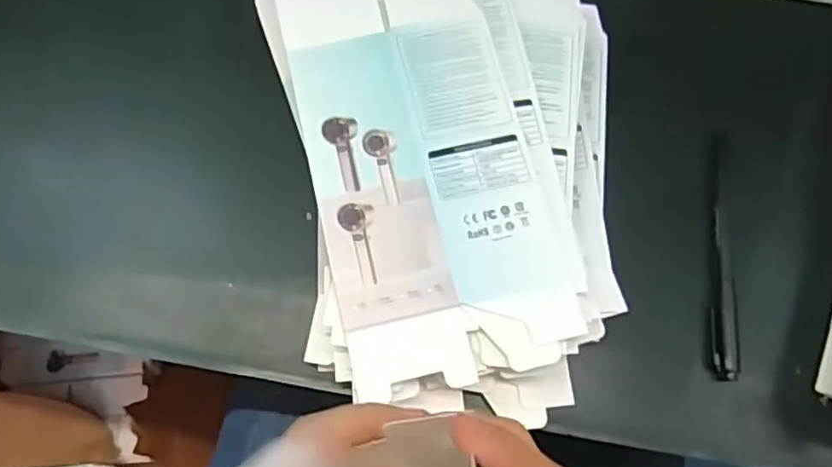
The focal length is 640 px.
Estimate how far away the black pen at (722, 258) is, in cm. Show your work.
Edge pixels: (723, 135), (725, 381)
True span parallel to the image plane ≈ 14.1 cm
Span in pixels = √((725 − 723)² + (381 − 135)²) = 246 px
Depth = focal length × true span ÷ span in pixels = 640 × 14.1 ÷ 246 = 36.7 cm
